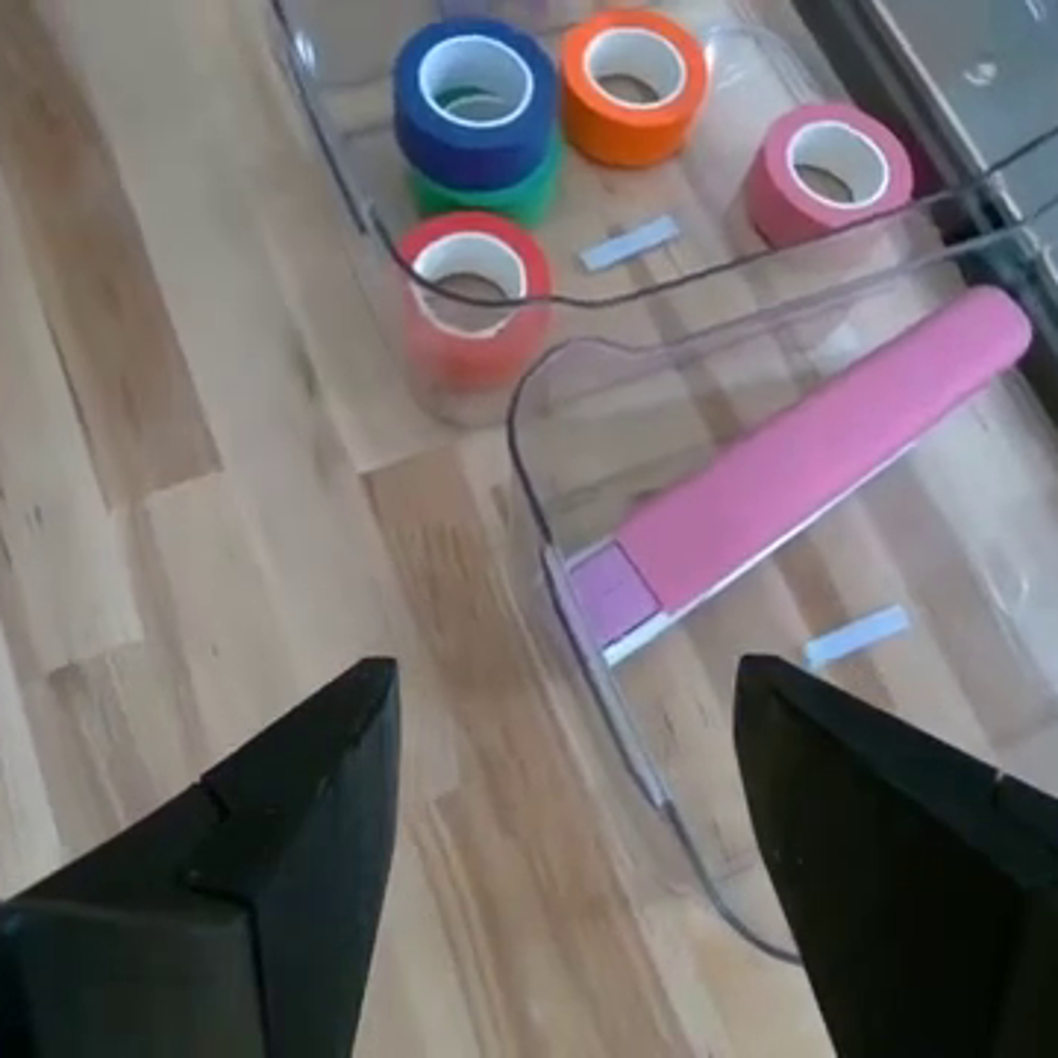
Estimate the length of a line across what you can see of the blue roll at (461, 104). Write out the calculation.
True size ≈ 6.0 cm
Endpoints: (395, 104), (556, 104)
Apparent size = 556 - 395 = 161 px
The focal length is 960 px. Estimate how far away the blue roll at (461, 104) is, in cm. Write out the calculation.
Depth = focal length × true size / apparent size = 960 × 6.0 / 161 = 35.8 cm
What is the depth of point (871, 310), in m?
0.399
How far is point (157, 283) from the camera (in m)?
0.372
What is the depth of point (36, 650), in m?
0.324
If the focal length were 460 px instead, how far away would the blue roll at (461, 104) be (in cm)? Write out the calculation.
Depth = focal length × true size / apparent size = 460 × 6.0 / 161 = 17.1 cm
